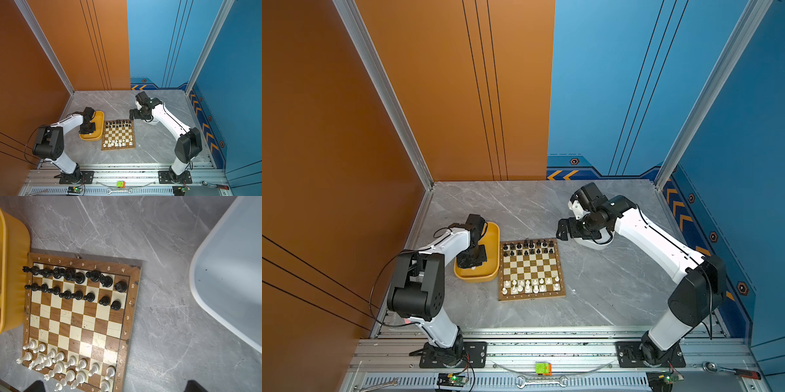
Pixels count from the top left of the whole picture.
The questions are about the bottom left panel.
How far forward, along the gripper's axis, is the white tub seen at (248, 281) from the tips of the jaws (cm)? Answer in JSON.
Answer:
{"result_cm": 13.1}
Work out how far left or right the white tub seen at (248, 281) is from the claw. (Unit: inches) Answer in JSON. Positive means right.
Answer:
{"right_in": 7.4}
